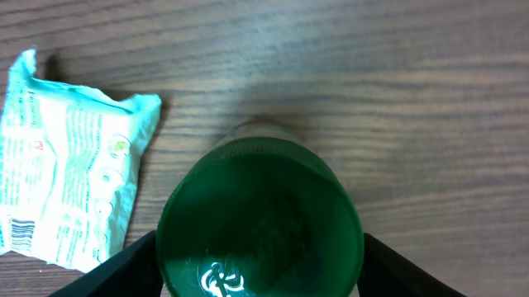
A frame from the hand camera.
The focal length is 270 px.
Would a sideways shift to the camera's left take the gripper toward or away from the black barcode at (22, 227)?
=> toward
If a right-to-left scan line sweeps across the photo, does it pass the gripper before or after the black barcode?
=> before
